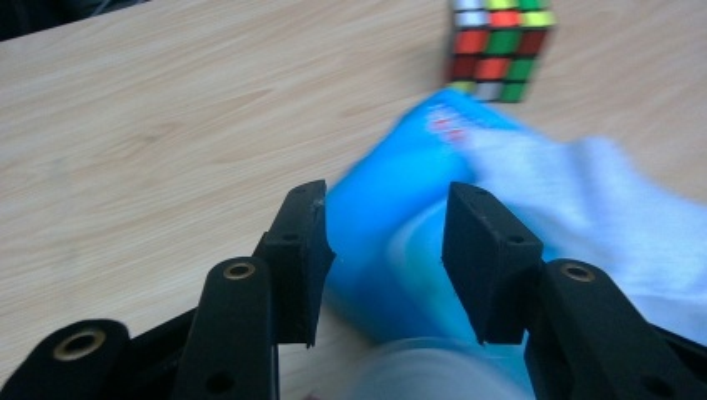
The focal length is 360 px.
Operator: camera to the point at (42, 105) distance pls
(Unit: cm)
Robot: The estimated depth of the point at (42, 105) from the camera is 28.6 centimeters.
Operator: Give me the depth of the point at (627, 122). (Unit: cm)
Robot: The point at (627, 122) is at a depth of 24.0 centimeters.
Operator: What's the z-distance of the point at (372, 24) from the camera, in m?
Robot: The point at (372, 24) lies at roughly 0.322 meters from the camera.
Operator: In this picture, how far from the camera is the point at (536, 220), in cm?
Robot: From the lens, the point at (536, 220) is about 19.0 centimeters away.
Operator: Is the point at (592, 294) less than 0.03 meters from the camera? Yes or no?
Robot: No
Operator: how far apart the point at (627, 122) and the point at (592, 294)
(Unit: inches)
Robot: From the point at (627, 122) to the point at (592, 294) it is 9.4 inches.
